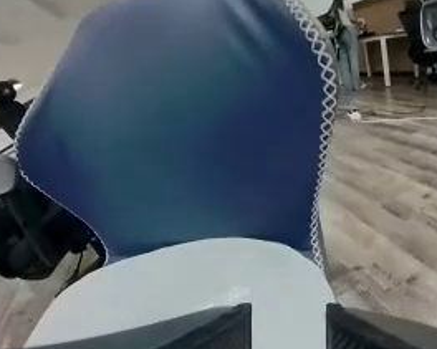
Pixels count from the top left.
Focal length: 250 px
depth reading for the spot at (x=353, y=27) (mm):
2724
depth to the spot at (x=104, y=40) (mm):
301
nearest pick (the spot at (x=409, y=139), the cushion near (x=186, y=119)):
cushion near (x=186, y=119)
